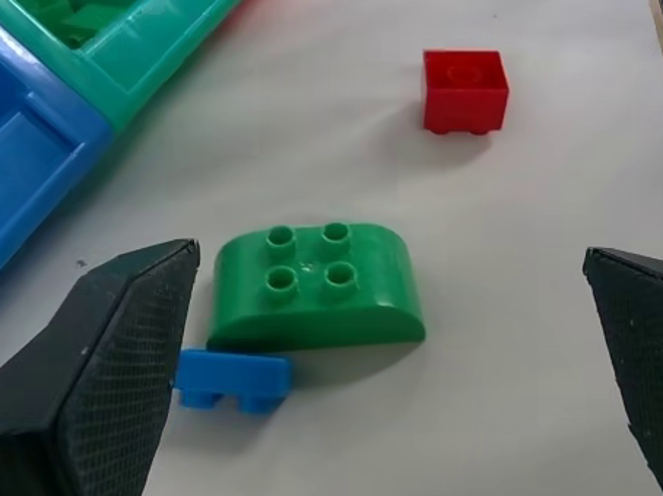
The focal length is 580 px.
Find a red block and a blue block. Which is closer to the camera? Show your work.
Red block: at (466, 89), depth ~ 22.1 cm
Blue block: at (211, 377), depth ~ 14.4 cm
Depths: 14.4 < 22.1
Closer: blue block
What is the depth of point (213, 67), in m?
0.28
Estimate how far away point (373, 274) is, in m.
0.16
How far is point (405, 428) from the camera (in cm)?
14.0
